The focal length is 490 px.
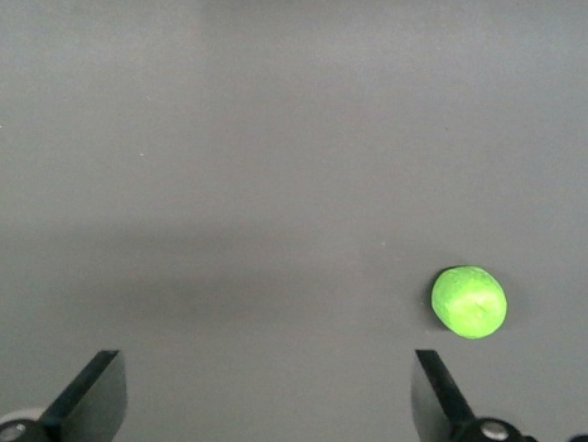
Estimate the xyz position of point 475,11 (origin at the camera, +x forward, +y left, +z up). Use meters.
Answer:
(0.505, -0.192, 0.221)

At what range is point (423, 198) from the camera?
554 mm

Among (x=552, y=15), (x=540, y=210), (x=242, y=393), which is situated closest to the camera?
(x=552, y=15)

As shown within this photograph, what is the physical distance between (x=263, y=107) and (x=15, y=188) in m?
0.304

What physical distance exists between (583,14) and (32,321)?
0.722m

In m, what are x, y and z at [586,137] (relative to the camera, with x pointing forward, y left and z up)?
(0.533, -0.323, 0.093)

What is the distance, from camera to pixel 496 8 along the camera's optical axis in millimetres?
503

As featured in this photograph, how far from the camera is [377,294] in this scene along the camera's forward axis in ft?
1.909

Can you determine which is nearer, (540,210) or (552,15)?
(552,15)

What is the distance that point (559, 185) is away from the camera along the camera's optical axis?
546mm

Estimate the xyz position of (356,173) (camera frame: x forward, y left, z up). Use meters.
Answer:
(0.548, -0.070, 0.054)

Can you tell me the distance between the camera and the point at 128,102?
21.09 inches

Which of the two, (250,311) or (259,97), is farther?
(250,311)

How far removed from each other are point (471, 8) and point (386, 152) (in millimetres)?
175

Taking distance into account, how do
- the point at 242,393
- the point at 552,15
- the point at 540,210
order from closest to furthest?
the point at 552,15 < the point at 540,210 < the point at 242,393

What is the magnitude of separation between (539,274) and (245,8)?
44.9cm

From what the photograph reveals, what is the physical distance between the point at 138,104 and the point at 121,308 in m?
0.245

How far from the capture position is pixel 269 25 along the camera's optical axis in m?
0.513

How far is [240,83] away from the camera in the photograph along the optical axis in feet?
1.733

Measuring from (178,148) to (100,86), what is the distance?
110 mm

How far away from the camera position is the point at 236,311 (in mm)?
591

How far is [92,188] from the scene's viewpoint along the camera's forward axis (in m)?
0.560

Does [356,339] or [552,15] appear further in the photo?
[356,339]
